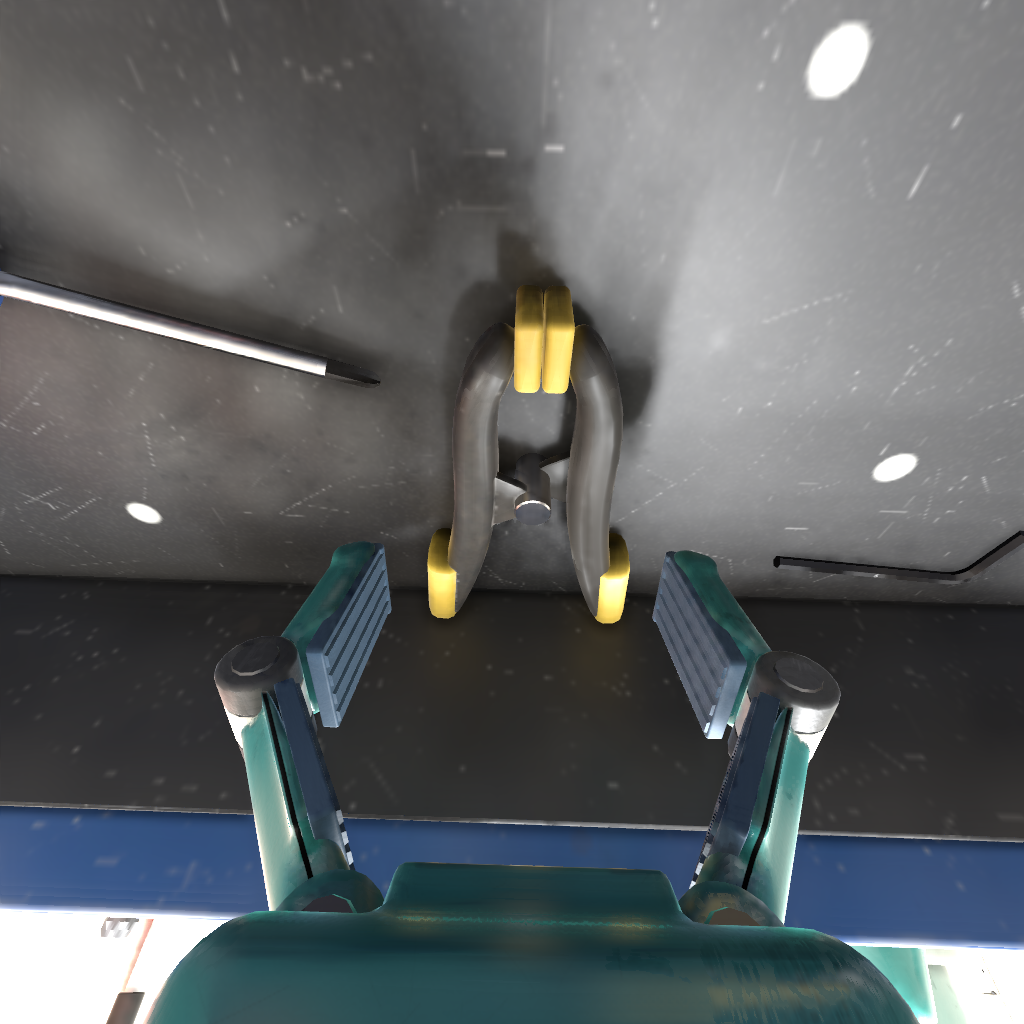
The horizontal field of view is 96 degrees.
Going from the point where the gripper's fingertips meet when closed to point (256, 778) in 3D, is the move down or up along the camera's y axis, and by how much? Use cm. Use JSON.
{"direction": "down", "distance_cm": 2.2}

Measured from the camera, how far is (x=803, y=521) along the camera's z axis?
0.196 meters

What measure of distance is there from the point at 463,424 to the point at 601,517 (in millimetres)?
61

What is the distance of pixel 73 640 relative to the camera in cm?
22.0

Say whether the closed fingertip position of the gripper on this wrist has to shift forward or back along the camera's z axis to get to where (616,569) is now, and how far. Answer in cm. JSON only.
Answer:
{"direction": "forward", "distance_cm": 5.6}

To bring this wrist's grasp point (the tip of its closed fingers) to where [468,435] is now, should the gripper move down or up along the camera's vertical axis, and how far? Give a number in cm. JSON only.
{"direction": "up", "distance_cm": 4.6}

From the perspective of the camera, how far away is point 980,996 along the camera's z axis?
138.4 cm

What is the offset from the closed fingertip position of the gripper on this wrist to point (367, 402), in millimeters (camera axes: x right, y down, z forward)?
(-53, -61, 24)

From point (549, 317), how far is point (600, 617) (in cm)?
14.5

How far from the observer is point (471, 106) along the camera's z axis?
0.332 ft

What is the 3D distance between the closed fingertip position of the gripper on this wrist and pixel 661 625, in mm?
42

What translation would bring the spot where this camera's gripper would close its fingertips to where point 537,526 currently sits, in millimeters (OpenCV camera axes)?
(8, -17, 69)

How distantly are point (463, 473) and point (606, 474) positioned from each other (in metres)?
0.046

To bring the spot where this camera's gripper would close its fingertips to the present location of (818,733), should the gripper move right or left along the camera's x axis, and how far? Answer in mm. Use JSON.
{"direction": "right", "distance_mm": 56}

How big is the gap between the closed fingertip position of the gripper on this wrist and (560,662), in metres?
0.095

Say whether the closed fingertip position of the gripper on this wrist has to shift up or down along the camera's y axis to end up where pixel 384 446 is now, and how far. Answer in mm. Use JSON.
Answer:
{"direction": "up", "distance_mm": 48}

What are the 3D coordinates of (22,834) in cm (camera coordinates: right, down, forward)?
(-18.2, 12.0, 17.1)

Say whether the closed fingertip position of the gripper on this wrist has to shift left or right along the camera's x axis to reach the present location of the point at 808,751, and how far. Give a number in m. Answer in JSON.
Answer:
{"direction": "right", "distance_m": 0.053}

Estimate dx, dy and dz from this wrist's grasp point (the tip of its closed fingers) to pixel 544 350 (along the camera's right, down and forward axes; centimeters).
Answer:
(0.5, -6.4, -1.8)

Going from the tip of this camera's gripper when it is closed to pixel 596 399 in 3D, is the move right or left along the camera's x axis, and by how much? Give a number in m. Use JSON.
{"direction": "right", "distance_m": 0.020}
